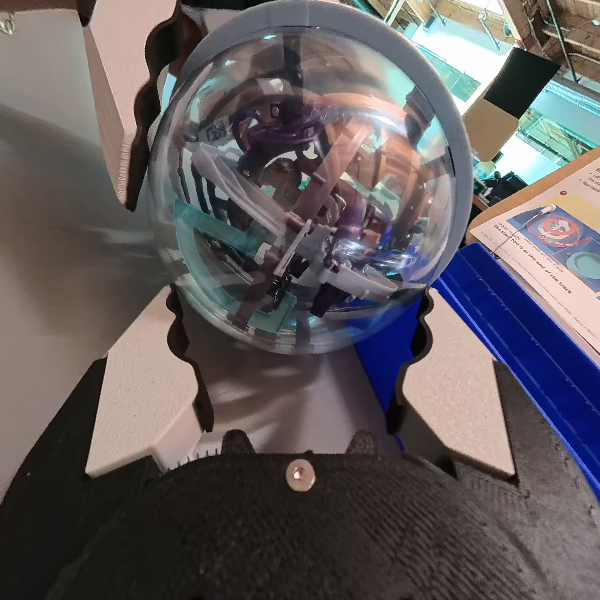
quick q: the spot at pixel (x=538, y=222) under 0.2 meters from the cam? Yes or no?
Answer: No.
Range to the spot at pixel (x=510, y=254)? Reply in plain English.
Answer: About 0.314 meters from the camera.
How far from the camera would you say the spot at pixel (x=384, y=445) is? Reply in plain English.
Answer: The spot at pixel (x=384, y=445) sits about 0.192 meters away.
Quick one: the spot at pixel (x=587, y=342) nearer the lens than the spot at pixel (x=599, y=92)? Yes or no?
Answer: Yes.
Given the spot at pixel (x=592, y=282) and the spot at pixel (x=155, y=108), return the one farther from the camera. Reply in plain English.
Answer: I'd go with the spot at pixel (x=592, y=282).
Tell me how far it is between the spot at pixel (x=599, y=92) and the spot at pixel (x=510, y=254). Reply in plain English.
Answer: roughly 7.873 meters
